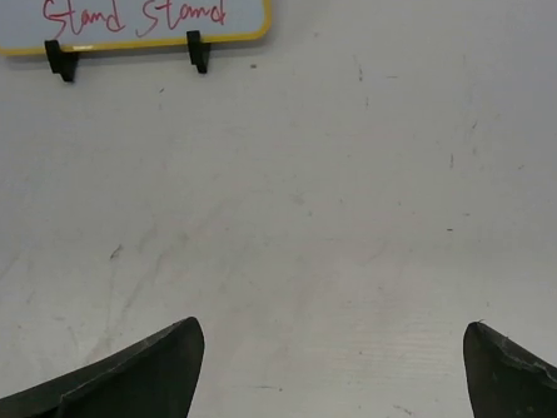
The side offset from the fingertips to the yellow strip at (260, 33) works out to 8.7 cm left.
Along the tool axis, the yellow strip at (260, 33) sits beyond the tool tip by 41.4 cm.
